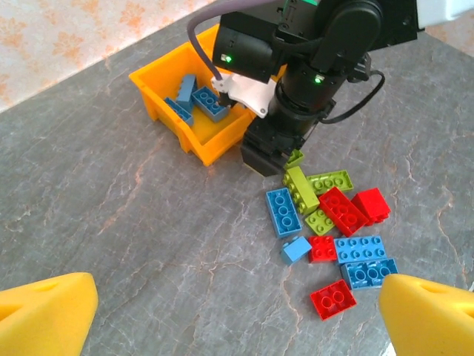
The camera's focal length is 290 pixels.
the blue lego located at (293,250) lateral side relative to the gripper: right
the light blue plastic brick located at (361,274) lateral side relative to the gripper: right
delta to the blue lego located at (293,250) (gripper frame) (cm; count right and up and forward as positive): [7, -17, 22]
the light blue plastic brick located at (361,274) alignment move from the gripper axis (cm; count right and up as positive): [16, -20]
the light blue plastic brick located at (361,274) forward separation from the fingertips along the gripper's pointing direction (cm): 21
